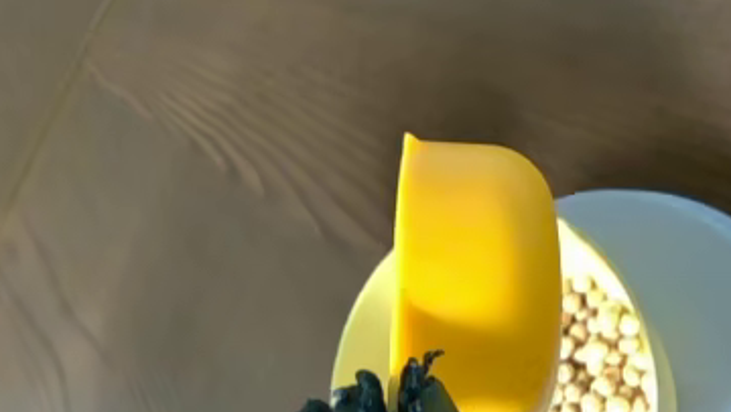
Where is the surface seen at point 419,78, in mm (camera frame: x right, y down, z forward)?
(32, -76, 391)

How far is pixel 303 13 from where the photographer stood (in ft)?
1.659

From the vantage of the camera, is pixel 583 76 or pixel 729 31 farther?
pixel 583 76

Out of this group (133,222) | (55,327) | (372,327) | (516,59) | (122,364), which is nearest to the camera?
(372,327)

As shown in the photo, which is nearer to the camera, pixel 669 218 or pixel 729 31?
pixel 669 218

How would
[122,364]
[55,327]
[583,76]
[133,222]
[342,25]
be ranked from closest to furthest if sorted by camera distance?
[583,76]
[342,25]
[122,364]
[133,222]
[55,327]

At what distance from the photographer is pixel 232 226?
0.476 metres

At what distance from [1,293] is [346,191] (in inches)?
22.02

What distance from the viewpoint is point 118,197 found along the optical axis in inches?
24.78

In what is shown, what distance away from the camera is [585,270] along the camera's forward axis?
23.0cm

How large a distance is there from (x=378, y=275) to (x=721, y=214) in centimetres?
12.2

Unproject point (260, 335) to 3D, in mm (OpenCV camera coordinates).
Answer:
(-65, 81, 413)

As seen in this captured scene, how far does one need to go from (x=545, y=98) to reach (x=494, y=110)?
29mm

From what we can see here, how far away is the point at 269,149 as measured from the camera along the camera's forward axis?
477 mm

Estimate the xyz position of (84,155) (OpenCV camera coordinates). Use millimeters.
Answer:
(-309, -56, 726)

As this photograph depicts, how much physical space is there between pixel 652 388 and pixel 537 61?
0.616 feet

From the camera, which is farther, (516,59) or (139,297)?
(139,297)

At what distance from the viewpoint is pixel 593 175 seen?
0.290m

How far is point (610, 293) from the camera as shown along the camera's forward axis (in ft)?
0.733

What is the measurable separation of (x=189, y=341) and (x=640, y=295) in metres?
0.335

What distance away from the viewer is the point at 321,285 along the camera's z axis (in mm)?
389

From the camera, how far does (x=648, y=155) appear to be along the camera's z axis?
27.5 centimetres

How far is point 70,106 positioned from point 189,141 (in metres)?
0.342
